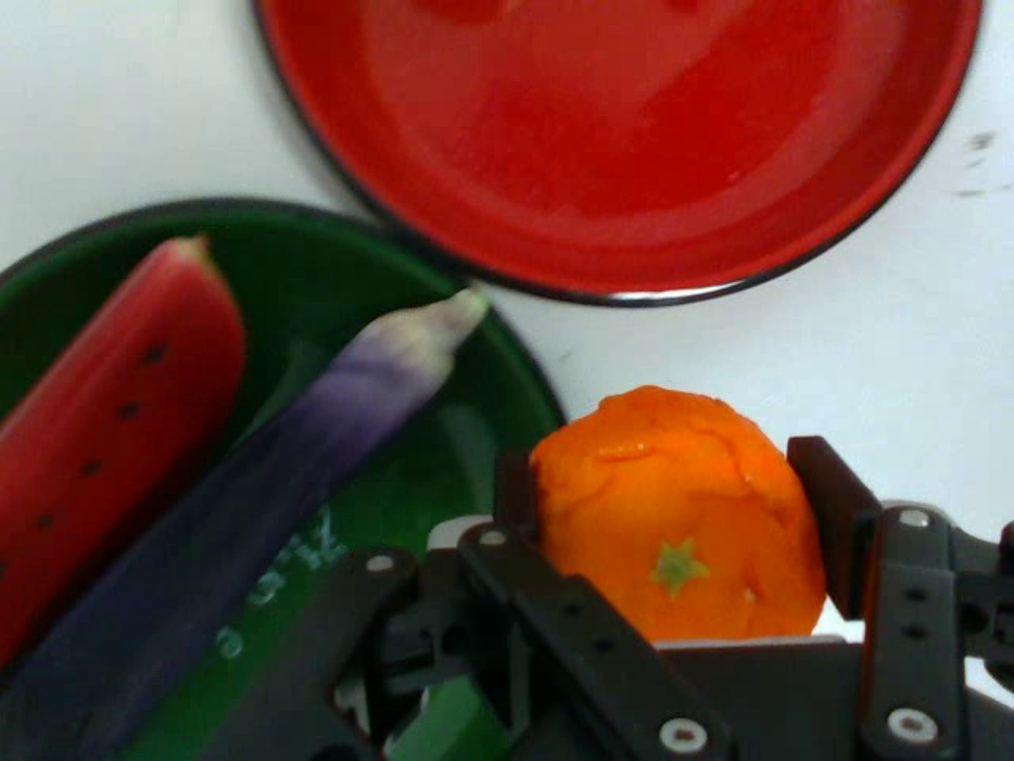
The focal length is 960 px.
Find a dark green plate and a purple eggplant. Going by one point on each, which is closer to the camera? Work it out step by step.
Dark green plate: pixel (311, 273), depth: about 31.4 cm
Purple eggplant: pixel (114, 657), depth: about 28.2 cm
Compare the depths: 28.2 < 31.4
Answer: purple eggplant
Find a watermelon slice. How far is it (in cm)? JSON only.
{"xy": [143, 387], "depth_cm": 25.7}
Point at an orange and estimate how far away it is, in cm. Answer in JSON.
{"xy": [674, 506], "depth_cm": 16.4}
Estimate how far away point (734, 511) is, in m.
0.163
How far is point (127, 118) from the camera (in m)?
0.333
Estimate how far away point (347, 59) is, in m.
0.328
